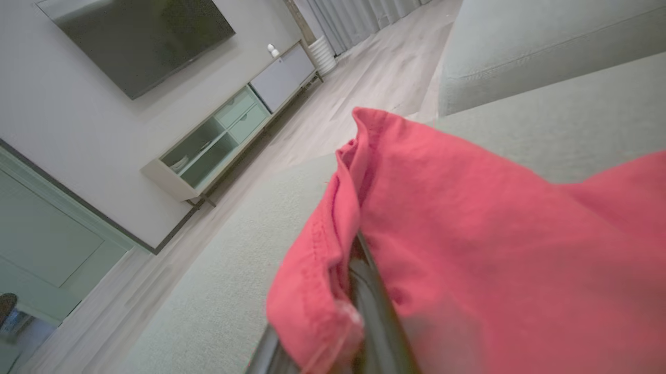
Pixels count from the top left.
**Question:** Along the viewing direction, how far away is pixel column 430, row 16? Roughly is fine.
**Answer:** ~2.3 metres

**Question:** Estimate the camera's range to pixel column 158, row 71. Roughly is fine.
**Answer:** ~1.9 metres

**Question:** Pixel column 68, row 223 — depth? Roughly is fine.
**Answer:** ~2.0 metres

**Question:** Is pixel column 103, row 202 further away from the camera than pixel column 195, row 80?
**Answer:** No

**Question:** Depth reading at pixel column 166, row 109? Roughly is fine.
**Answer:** ~2.0 metres

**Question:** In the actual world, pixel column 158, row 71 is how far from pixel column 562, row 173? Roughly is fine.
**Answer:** ~2.5 metres

